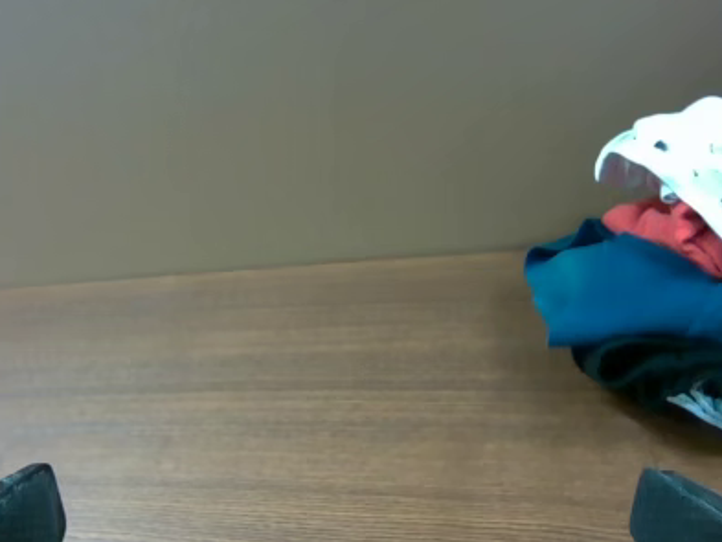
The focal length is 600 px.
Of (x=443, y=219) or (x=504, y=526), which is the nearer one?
(x=504, y=526)

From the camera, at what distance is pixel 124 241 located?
2.251 feet

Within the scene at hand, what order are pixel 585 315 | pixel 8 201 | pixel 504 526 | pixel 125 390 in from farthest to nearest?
pixel 8 201 > pixel 125 390 > pixel 585 315 > pixel 504 526

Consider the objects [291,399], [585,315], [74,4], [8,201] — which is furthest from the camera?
[8,201]

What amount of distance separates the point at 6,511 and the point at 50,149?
65.3 centimetres

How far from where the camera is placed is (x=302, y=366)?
0.480 m

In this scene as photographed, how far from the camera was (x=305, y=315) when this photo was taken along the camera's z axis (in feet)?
1.830

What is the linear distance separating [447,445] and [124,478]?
0.213 m

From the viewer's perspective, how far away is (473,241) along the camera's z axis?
2.007 ft

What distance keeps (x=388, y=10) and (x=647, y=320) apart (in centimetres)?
34.3

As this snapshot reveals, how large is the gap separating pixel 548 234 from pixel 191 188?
1.222ft

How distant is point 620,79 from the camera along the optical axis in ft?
1.679

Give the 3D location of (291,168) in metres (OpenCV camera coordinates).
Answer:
(-0.070, -0.104, 0.605)

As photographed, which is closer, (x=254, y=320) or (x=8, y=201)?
(x=254, y=320)

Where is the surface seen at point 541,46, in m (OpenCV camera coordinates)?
(0.154, -0.191, 0.509)

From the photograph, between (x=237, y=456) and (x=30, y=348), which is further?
(x=30, y=348)

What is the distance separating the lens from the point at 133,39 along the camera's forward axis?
0.567 meters

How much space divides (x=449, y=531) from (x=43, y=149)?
1.898ft

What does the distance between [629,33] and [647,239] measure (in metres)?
0.223

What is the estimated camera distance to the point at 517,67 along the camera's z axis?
20.50 inches

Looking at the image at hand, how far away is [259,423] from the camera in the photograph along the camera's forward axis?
1.381ft

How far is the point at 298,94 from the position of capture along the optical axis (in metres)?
0.565

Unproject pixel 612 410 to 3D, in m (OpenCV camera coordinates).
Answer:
(0.159, 0.088, 0.374)
